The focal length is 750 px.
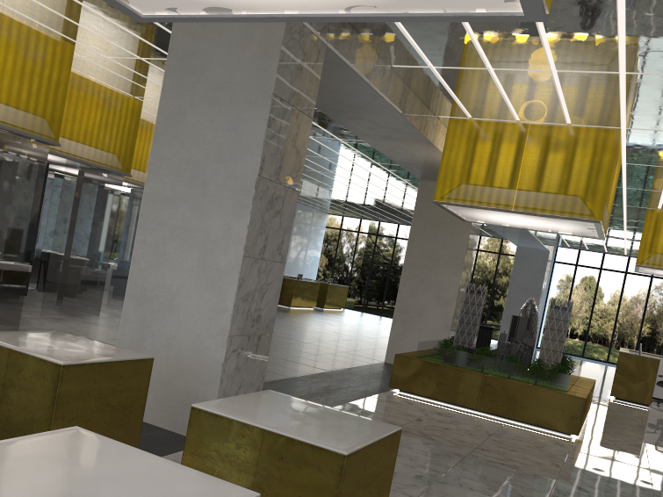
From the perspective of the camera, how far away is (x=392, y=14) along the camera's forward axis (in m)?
5.26

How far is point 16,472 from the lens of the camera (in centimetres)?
336

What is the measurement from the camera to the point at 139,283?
961 cm

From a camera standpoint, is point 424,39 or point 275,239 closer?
point 275,239

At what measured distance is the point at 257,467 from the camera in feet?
18.3

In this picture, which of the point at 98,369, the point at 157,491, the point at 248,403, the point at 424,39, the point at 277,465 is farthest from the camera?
the point at 424,39

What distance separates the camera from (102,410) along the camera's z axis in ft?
22.7

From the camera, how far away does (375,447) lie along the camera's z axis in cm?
606

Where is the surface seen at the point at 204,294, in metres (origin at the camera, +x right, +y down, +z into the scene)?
(-1.58, 0.58, 9.29)

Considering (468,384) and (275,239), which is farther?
(468,384)

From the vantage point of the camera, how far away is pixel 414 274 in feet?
74.0

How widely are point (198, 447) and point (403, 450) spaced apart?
6026 mm

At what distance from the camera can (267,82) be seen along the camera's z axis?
9242 mm

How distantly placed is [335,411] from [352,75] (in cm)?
650

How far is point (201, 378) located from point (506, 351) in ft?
34.0

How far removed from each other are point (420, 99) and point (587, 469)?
280 inches

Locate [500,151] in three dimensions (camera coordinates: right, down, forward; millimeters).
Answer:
(3244, -1917, 16209)

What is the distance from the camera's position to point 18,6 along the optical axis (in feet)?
40.2

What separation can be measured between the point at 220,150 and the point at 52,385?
13.4 ft

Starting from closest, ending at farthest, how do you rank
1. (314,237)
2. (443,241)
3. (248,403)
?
1. (248,403)
2. (443,241)
3. (314,237)

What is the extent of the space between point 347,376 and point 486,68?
26.4 feet

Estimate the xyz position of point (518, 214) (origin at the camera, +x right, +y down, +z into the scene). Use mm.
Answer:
(3645, -662, 16432)

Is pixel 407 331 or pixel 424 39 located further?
pixel 407 331
